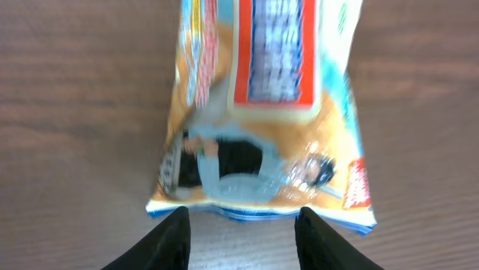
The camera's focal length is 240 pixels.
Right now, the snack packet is 1.6 in from the gripper tips.
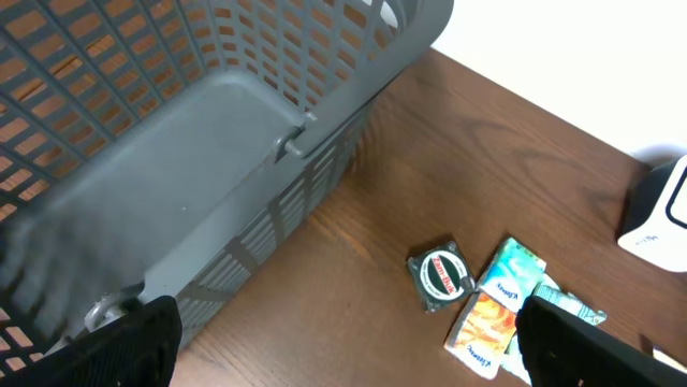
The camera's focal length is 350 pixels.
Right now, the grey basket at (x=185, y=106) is 17.1 in from the gripper tips.
